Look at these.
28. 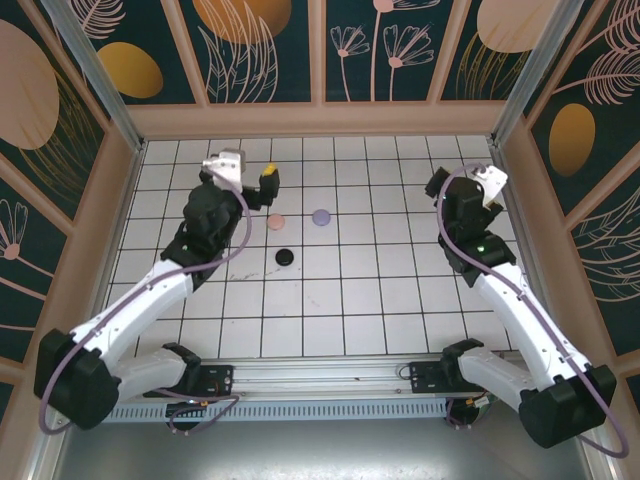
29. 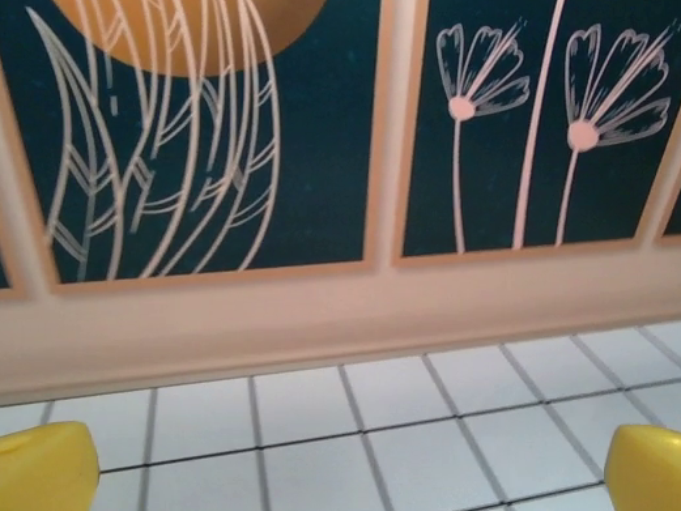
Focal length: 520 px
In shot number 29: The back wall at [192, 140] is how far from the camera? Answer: 46.7 cm
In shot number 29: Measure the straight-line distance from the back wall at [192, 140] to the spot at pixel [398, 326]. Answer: 31.6 cm
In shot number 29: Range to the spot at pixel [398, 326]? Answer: 62.1 cm
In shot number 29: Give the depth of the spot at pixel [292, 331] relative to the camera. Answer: 59.2 cm
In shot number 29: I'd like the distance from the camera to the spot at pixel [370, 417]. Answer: 51.8 cm
